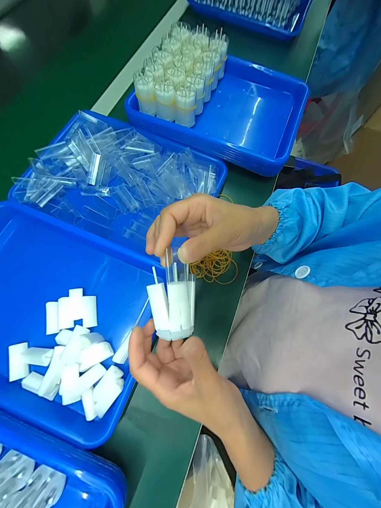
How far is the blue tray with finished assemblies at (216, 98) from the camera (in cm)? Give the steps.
Opposite edges: (135, 72), (296, 134)
Physical size ≈ 34.5 cm
Apparent size = √((296 - 135)² + (134 - 72)²) = 173 px
Focal length ≈ 200 px
Depth = focal length · physical size / apparent size = 200 · 34.5 / 173 = 39.9 cm
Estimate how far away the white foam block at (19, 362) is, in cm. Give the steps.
Opposite edges: (18, 343), (19, 379)
Physical size ≈ 5.0 cm
Apparent size = √((19 - 18)² + (379 - 343)²) = 36 px
Depth = focal length · physical size / apparent size = 200 · 5.0 / 36 = 27.8 cm
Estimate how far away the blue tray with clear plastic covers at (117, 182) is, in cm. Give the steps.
Opposite edges: (61, 132), (217, 194)
Physical size ≈ 30.4 cm
Apparent size = √((217 - 61)² + (194 - 132)²) = 168 px
Depth = focal length · physical size / apparent size = 200 · 30.4 / 168 = 36.2 cm
